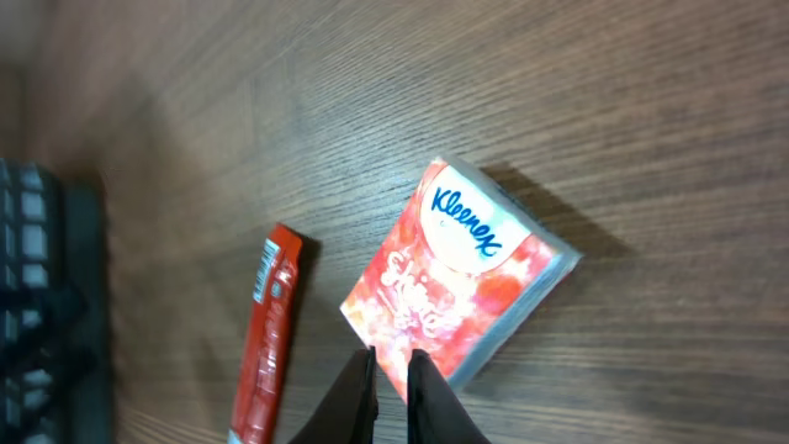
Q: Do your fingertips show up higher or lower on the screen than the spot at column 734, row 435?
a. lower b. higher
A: b.
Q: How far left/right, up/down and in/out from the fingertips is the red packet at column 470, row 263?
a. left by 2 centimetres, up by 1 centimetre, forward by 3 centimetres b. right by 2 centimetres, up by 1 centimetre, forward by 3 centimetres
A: b.
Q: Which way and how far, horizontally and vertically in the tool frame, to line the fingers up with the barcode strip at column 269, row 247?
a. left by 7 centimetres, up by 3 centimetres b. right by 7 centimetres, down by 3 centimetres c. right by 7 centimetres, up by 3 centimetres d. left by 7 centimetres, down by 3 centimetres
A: d.
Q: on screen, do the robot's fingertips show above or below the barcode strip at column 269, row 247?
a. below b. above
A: a.
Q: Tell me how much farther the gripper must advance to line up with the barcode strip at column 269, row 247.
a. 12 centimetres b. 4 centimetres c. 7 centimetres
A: a.
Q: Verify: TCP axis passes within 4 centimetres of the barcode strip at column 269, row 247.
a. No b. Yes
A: a.
